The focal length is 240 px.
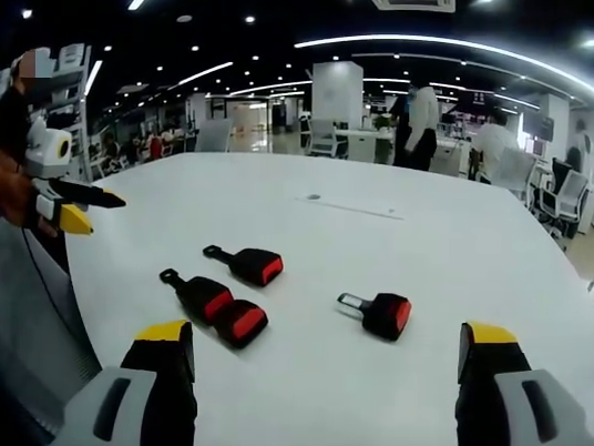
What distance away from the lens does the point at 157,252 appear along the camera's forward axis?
0.421 meters

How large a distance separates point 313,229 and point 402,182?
553 millimetres

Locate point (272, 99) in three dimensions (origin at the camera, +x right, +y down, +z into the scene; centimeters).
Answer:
(-79.5, -364.0, 622.6)

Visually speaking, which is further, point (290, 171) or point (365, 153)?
point (365, 153)

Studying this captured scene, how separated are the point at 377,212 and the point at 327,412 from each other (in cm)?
50.0

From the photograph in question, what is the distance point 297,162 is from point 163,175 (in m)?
0.748

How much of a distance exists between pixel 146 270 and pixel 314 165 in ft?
3.004

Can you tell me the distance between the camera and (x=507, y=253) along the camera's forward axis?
0.356 m

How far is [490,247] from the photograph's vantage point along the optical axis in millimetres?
383

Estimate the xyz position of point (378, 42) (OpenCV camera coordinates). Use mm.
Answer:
(1721, -4063, 3865)

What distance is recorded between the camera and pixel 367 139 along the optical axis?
278.7 cm

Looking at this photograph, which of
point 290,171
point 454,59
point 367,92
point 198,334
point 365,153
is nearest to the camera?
point 198,334

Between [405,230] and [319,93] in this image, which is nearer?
[405,230]

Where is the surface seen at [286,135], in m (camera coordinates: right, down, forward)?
(-0.301, -2.276, 5.848)

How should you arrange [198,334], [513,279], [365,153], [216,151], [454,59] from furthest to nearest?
[454,59] → [365,153] → [216,151] → [513,279] → [198,334]

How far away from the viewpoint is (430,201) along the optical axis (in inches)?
25.63

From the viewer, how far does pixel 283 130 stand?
610.7cm

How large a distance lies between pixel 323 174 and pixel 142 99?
6.966m

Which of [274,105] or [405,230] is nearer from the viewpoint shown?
[405,230]

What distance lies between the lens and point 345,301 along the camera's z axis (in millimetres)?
284

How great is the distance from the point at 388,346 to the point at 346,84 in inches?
218.72

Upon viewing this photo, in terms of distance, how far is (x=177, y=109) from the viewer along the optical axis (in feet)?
18.915

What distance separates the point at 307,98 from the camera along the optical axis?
19.265 feet
